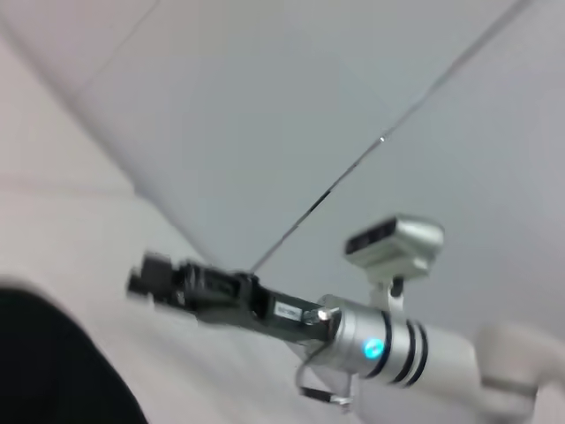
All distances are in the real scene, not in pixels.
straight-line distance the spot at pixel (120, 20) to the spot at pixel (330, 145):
14 in.
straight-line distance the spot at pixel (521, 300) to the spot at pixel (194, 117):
19 in.
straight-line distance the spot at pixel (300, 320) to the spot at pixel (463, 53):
17 in.
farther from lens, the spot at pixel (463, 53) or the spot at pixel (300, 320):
The spot at pixel (463, 53).
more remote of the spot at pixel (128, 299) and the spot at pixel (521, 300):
The spot at pixel (521, 300).
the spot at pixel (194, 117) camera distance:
30 in.
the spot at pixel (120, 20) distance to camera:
30 in.
